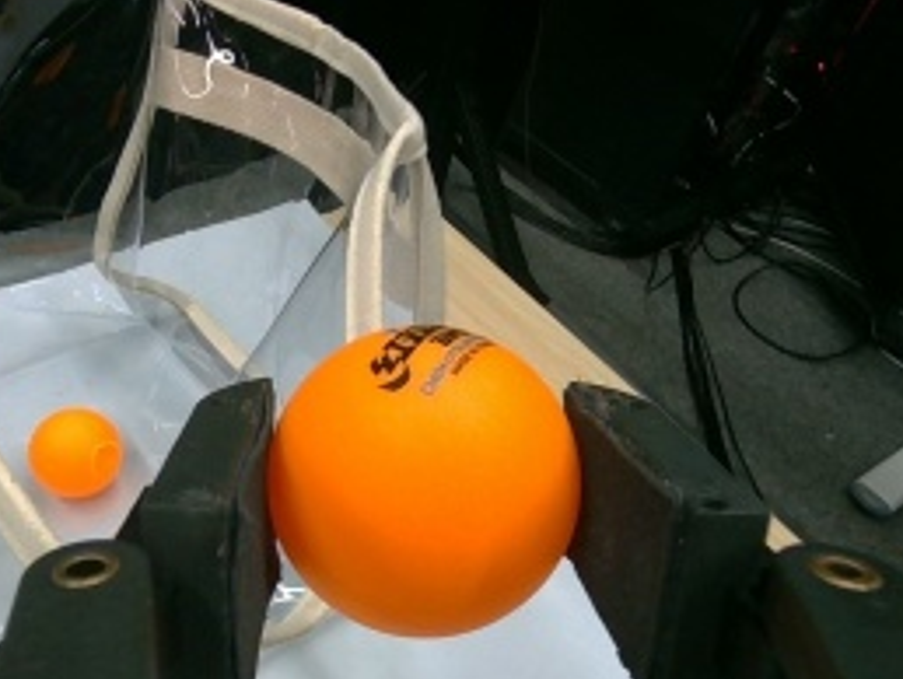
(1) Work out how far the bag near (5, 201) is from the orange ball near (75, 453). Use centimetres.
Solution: It comes to 11.3 centimetres.
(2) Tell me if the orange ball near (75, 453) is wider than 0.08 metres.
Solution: no
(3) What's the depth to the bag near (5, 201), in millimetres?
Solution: The camera is 327 millimetres from the bag near (5, 201).
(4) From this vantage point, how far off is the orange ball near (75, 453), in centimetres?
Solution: Estimated at 32.8 centimetres.
